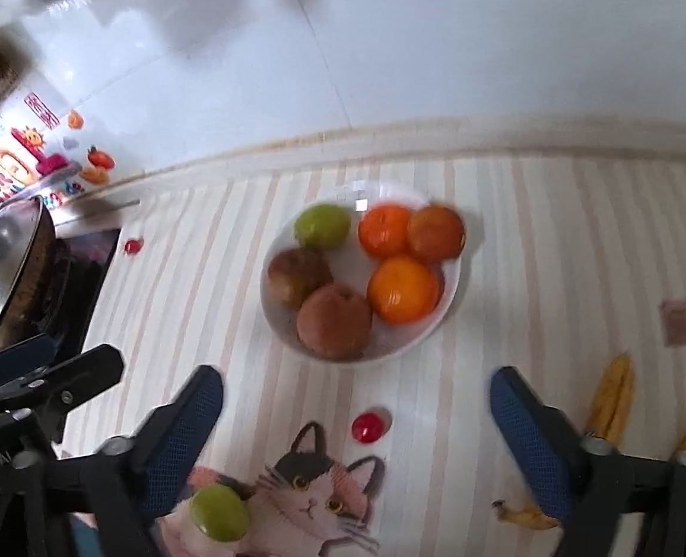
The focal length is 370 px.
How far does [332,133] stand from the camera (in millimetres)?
450

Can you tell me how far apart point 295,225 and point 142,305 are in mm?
284

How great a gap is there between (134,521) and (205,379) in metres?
0.05

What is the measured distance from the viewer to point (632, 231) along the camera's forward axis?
315mm

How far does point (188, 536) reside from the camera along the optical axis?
0.31 m

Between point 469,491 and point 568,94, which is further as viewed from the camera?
point 568,94

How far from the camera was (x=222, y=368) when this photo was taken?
0.40 meters

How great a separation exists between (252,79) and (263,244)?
20.9cm

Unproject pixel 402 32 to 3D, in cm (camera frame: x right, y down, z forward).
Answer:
(5.8, -24.7, 30.3)

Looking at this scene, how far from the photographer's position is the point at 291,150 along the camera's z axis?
472 mm

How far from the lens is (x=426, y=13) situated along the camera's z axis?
0.28 metres

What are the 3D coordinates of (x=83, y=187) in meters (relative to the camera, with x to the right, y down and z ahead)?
(-0.545, -0.185, 0.609)

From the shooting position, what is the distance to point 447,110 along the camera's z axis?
1.271 feet

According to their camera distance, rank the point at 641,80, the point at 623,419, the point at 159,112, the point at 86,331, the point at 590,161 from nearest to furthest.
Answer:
the point at 623,419
the point at 641,80
the point at 590,161
the point at 159,112
the point at 86,331

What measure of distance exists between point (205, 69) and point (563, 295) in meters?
0.47

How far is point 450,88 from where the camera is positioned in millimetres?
359

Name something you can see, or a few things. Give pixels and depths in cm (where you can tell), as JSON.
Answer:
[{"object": "green apple", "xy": [323, 226], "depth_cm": 37.9}, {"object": "loose green fruit", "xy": [220, 512], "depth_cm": 28.1}, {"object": "brown card", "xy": [685, 321]}, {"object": "white plate", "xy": [450, 294], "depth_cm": 32.4}, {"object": "lidded pan", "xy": [2, 270]}, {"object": "small red fruit", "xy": [367, 426], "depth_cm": 31.0}]

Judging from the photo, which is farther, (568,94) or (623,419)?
(568,94)
